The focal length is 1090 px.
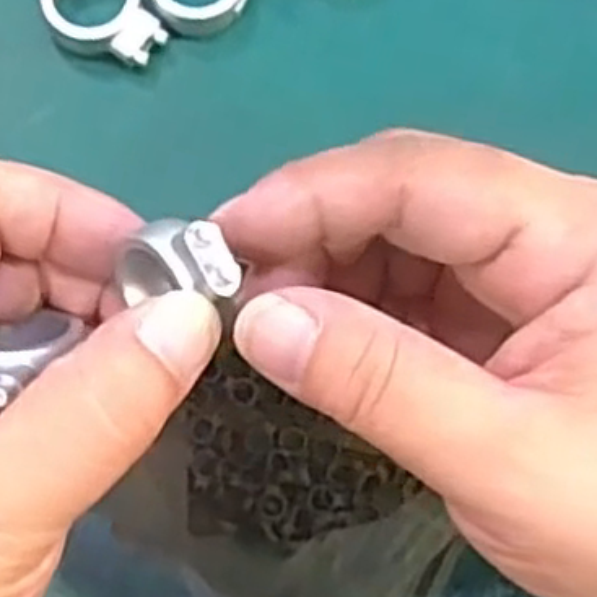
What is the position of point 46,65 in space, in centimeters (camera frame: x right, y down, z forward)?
(-6.6, -6.1, 28.2)

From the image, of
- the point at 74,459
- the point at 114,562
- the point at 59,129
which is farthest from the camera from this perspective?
the point at 114,562

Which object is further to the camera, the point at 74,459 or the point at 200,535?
the point at 200,535

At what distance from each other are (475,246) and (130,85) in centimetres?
12.6

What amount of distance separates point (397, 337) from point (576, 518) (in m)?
0.042

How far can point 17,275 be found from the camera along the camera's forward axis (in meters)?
0.218

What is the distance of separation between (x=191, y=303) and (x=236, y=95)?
10.6 centimetres

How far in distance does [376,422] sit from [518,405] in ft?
0.078

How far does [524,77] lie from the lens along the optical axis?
29.4 cm

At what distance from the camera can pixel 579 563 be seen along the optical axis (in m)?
0.188

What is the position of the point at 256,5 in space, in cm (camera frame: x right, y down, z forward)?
(-1.1, -7.8, 29.1)

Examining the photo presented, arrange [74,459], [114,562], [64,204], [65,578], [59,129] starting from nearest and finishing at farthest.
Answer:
1. [74,459]
2. [64,204]
3. [59,129]
4. [65,578]
5. [114,562]

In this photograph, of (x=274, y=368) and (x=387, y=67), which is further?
(x=387, y=67)

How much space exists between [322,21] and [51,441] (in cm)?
15.5

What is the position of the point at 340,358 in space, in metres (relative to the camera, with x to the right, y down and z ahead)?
(0.007, 0.011, 0.192)

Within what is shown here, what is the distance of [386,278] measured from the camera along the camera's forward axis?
9.34 inches

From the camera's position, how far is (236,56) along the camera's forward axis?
288mm

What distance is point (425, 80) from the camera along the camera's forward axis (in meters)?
0.293

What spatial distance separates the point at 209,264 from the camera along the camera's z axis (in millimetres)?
196

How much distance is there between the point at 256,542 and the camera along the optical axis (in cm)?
93.5

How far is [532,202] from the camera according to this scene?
191 mm

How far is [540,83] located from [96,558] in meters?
0.339
